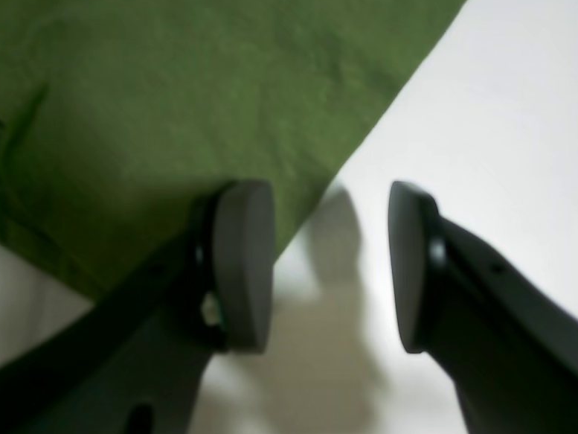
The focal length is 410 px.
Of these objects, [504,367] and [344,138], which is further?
[344,138]

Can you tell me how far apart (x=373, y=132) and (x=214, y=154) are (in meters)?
0.058

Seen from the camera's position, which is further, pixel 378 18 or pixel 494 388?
pixel 378 18

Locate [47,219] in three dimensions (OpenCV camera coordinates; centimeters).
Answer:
(-7.8, 0.1, 14.0)

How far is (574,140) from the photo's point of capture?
151mm

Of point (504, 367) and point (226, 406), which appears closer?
point (504, 367)

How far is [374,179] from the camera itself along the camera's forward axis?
5.84 inches

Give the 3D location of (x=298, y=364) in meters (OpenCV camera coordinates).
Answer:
(0.004, 0.051, 0.141)

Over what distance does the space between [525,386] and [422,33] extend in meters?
0.136

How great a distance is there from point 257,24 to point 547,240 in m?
0.135

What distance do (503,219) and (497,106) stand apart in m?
0.044

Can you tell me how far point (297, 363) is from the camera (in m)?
0.141

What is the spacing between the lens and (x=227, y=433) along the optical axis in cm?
13.9

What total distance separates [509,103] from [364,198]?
0.069 metres

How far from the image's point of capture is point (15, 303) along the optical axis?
142 millimetres

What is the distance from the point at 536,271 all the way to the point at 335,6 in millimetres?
125

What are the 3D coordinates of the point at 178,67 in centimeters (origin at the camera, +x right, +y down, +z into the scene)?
(-3.8, -5.2, 14.9)

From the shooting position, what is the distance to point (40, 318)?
5.55 inches

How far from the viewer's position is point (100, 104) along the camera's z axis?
145 millimetres

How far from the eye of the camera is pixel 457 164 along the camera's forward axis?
0.150 metres

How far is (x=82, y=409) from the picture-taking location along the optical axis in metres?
0.057
